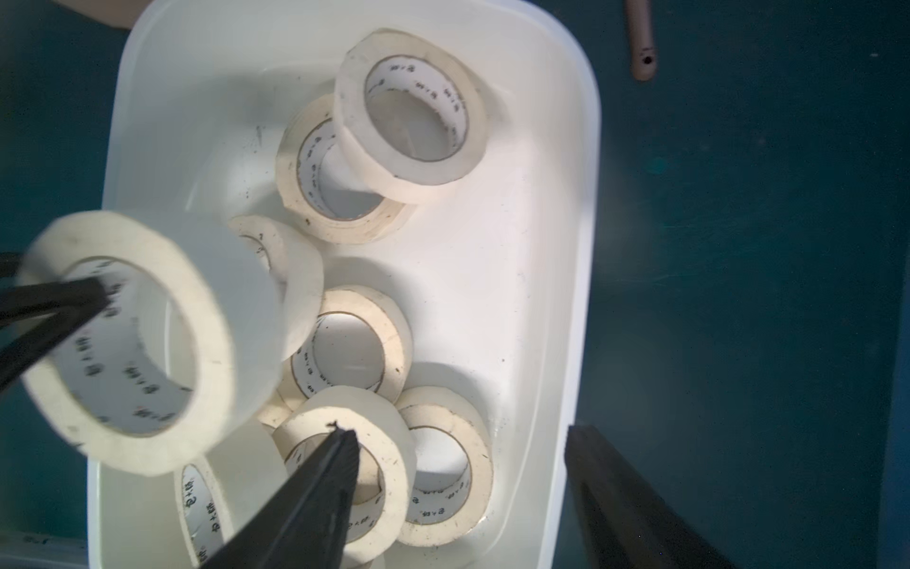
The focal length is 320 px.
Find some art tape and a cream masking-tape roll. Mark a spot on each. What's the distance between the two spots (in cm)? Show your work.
Art tape: at (308, 141), depth ≈ 26.7 cm
Cream masking-tape roll: at (137, 421), depth ≈ 15.4 cm
Offset in the image plane ≈ 17.4 cm
Depth offset = 26.7 - 15.4 = 11.3 cm
Distance = sqrt(offset in the image plane^2 + depth offset^2) = sqrt(17.4^2 + 11.3^2) = 20.7 cm
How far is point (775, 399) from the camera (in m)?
0.30
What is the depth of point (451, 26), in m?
0.23
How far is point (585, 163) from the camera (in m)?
0.22
